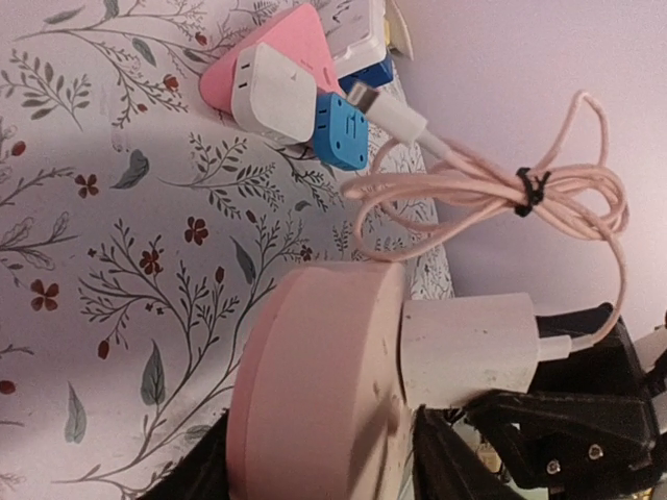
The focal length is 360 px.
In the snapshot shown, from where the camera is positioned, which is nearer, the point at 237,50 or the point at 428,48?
the point at 237,50

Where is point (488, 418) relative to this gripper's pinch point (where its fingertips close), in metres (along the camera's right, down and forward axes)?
(0.053, 0.007, 0.009)

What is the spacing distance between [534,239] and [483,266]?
0.400 ft

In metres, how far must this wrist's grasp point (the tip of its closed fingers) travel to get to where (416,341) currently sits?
0.04

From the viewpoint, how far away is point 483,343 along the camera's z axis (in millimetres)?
96

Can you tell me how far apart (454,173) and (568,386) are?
131mm

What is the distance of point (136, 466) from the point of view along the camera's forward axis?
128 mm

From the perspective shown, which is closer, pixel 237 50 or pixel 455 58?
pixel 237 50

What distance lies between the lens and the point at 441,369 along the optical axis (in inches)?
3.82

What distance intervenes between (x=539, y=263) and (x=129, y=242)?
0.70 metres

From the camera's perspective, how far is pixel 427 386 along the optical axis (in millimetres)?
100

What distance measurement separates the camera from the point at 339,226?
12.95 inches

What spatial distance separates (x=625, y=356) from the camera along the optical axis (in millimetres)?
116

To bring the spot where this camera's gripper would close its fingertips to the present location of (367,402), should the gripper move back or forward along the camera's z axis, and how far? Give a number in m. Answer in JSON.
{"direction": "back", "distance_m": 0.021}

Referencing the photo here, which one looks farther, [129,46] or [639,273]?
[639,273]

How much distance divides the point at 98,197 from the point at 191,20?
15.1 cm

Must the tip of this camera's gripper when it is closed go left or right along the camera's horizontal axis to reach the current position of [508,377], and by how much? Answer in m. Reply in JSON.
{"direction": "right", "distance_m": 0.054}

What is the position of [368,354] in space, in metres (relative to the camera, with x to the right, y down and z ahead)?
(0.008, 0.024, 0.074)

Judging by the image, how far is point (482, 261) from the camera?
2.266 feet

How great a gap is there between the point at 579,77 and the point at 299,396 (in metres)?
0.74

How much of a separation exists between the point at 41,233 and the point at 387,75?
0.37m

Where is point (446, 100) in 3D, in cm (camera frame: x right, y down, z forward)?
(23.4, -29.3, 65.2)

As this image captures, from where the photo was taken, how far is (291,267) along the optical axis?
0.847ft

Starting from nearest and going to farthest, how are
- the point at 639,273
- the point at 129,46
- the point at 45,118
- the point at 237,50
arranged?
the point at 45,118 < the point at 129,46 < the point at 237,50 < the point at 639,273

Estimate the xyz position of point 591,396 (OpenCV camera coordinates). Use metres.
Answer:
(0.095, 0.055, 0.098)

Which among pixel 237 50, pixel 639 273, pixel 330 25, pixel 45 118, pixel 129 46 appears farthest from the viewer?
pixel 639 273

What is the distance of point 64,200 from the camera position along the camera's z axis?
4.99 inches
